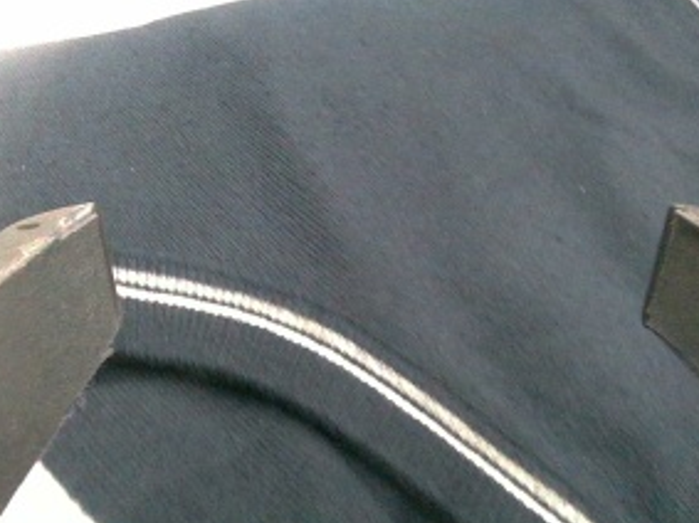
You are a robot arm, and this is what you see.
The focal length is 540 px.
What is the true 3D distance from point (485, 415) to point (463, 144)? 0.126 m.
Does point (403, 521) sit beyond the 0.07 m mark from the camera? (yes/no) Yes.
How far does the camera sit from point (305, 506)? 0.122 m.
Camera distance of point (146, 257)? 0.148 m.
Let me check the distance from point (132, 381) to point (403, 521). 0.072 m.
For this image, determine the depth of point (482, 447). 0.128 m.
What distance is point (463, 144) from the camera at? 0.228 m.
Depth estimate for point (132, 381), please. 0.131 m.
